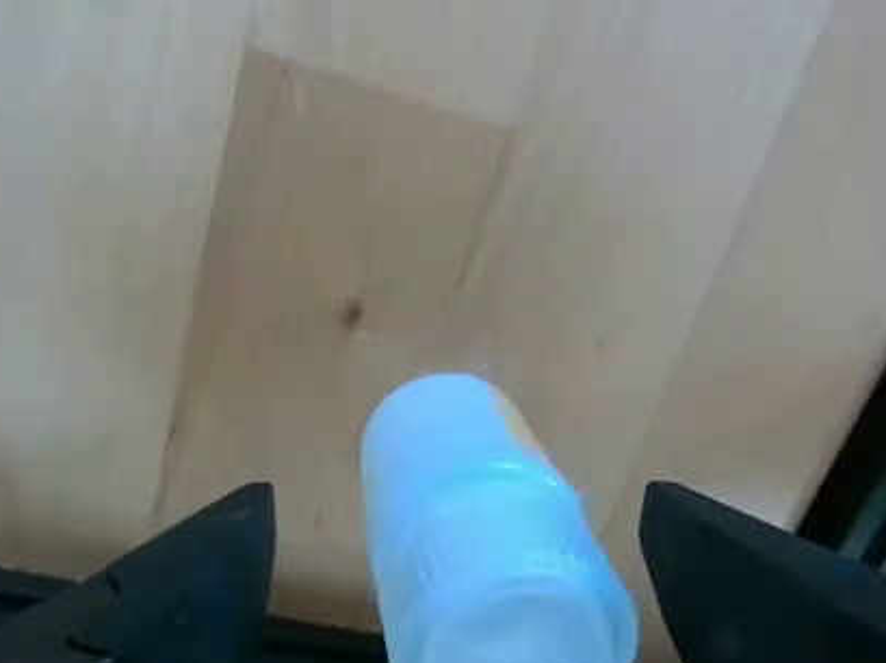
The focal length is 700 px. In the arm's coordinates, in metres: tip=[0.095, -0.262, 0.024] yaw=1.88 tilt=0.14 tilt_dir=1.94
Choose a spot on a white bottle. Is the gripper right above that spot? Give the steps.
White bottle: at (505, 605)
Going straight down, the gripper lands at: (454, 518)
Gap right in the image ≈ 0.001 m
Gap up in the image ≈ 0.001 m
Image right, in the arm's axes = (cos(yaw), sin(yaw)) = (cos(1.88), sin(1.88)) = (-0.304, 0.953)
Image up, in the arm's axes = (-sin(yaw), cos(yaw)) = (-0.953, -0.304)
Move = gap right * image right + gap up * image up = 0.001 * (-0.304, 0.953) + 0.001 * (-0.953, -0.304) = (-0.001, 0.001) m
Target = tip + move = (0.095, -0.262) + (-0.001, 0.001) = (0.094, -0.261) m
Distance to move = sqrt((-0.001)^2 + 0.001^2) = 0.001 m
Lined up (within 0.02 m)? 0.001 < 0.02, so yes
